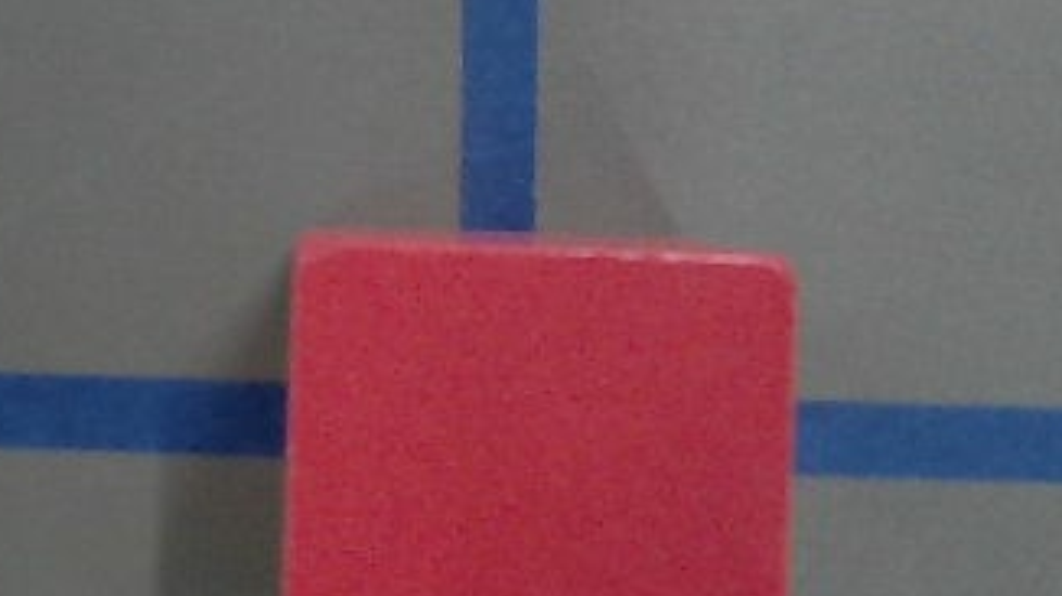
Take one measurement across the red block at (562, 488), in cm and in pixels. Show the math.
Actual span ~ 5.1 cm
Edge pixels: (286, 477), (788, 497)
Span in pixels = sqrt((788 - 286)**2 + (497 - 477)**2) = 502 px
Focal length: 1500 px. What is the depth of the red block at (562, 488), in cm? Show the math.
Distance from the camera = focal length * actual span / span in pixels = 1500 * 5.1 / 502 = 15.2 cm
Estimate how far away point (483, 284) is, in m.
0.151
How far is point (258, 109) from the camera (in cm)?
20.0
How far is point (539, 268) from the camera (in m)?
0.151
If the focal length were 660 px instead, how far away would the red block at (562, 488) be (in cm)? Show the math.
Distance from the camera = focal length * actual span / span in pixels = 660 * 5.1 / 502 = 6.7 cm
